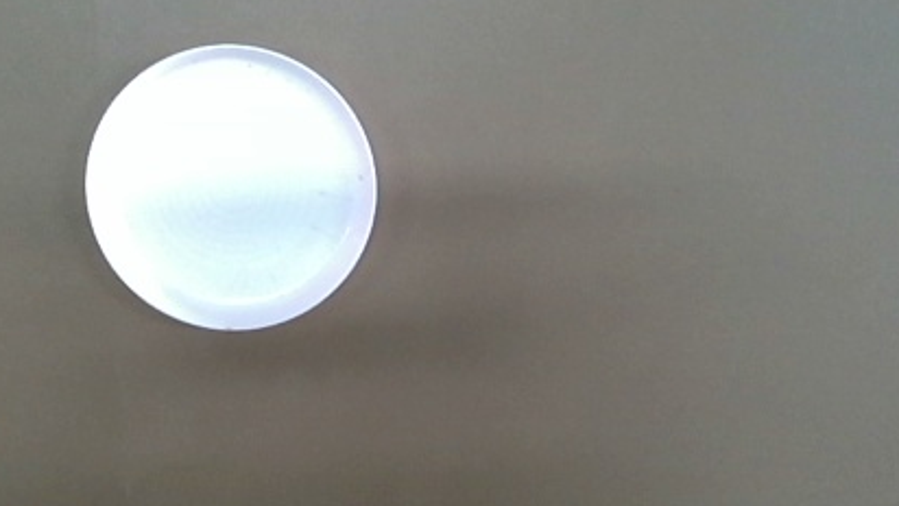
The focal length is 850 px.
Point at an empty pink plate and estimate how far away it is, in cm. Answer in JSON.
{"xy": [228, 188], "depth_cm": 55.4}
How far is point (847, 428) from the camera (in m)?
0.617
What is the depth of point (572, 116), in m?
0.552
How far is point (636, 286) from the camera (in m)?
0.584
